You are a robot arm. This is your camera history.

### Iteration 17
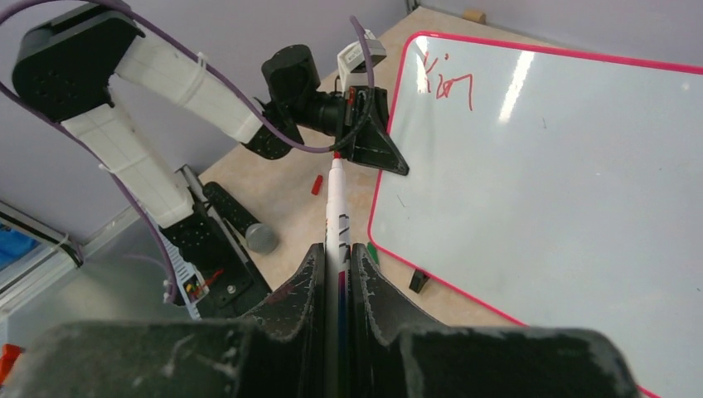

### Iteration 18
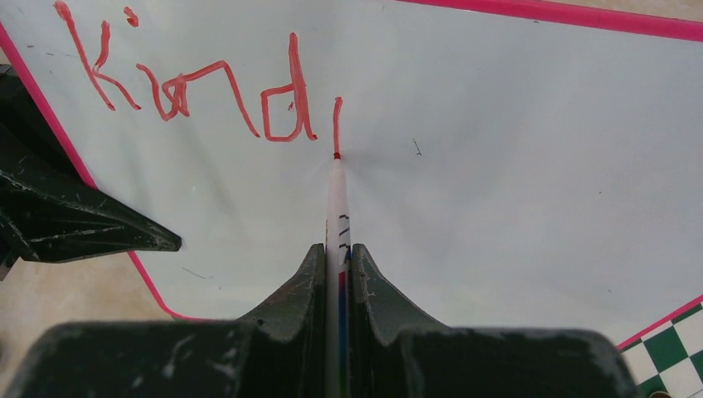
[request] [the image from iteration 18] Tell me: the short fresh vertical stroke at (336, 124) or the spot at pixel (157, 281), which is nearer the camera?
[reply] The short fresh vertical stroke at (336, 124) is closer.
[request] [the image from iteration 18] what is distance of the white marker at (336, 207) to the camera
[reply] The white marker at (336, 207) sits about 15.3 cm away.

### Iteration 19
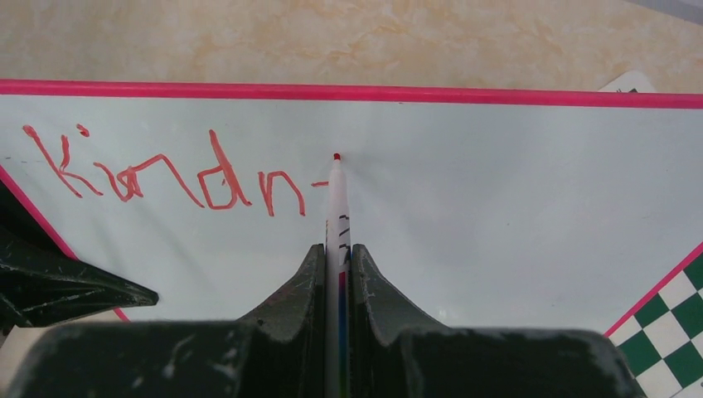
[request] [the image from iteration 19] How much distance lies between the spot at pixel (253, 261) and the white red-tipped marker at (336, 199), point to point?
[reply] Close to 11.4 cm.
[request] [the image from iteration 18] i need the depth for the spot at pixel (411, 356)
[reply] 3.2 cm.

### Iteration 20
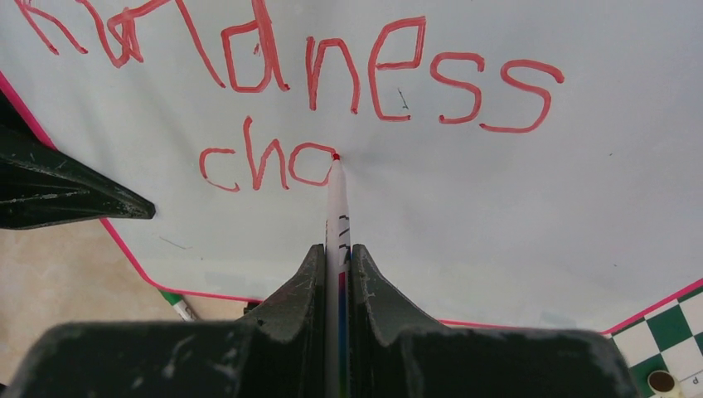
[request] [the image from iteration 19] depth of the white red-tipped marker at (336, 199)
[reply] Around 15.6 cm.
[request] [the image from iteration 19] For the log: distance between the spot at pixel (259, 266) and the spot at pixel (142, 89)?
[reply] About 13.3 cm.
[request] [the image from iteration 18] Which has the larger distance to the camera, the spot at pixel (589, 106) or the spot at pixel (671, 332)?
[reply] The spot at pixel (671, 332) is the farther one.
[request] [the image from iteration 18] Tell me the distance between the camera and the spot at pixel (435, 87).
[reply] Approximately 15.3 cm.
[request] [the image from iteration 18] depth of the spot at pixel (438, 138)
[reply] That's 17.2 cm.
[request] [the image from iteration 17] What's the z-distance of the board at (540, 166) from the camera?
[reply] Somewhere near 38.1 cm.
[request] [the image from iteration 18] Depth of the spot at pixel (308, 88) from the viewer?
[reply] Maybe 15.6 cm.
